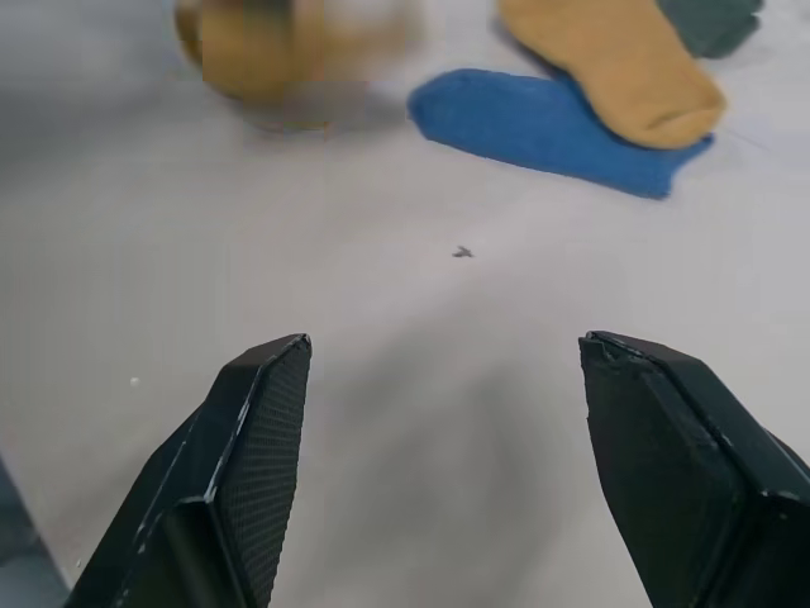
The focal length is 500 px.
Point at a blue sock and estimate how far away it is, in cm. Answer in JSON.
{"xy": [524, 120], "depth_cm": 26.9}
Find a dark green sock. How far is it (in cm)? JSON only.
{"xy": [713, 25], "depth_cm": 32.8}
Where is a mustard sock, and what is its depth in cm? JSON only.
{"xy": [620, 47], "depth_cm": 29.1}
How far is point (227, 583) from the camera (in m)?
0.06
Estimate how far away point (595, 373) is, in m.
0.09
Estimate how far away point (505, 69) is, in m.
0.31
